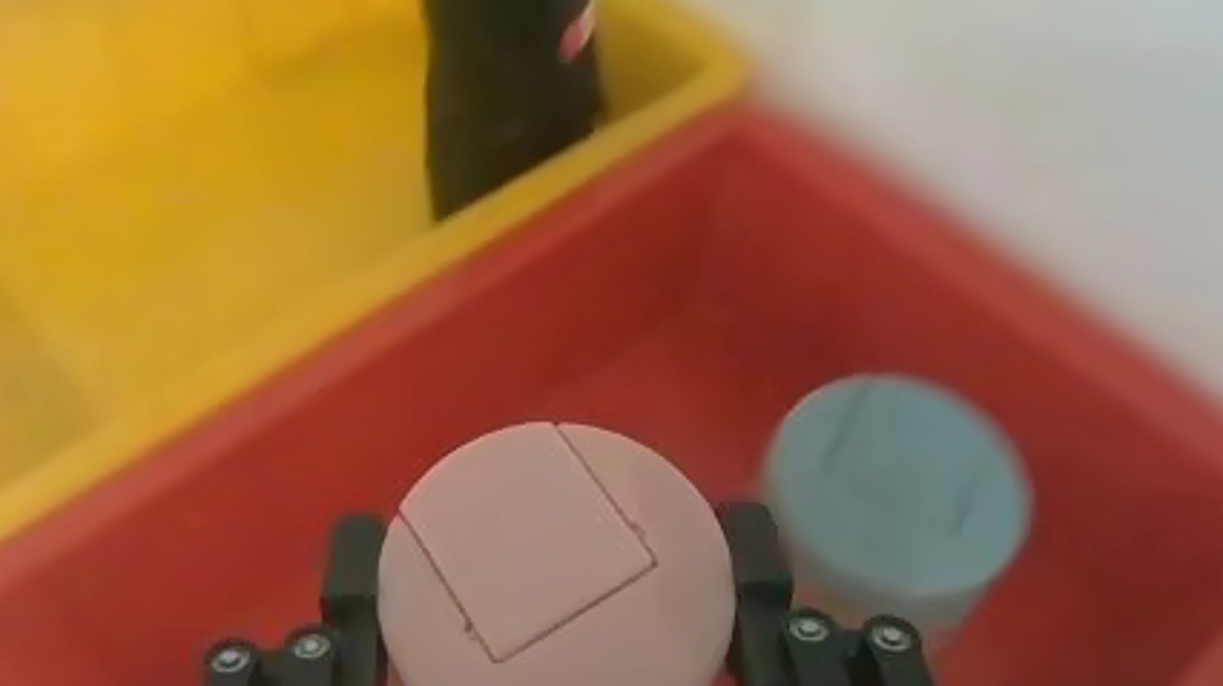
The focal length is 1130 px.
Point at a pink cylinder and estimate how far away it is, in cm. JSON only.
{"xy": [546, 615], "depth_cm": 15.4}
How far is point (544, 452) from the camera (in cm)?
16.8
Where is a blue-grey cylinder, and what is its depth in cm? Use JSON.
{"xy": [897, 489], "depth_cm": 21.3}
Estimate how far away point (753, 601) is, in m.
0.16
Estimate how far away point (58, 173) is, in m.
0.38
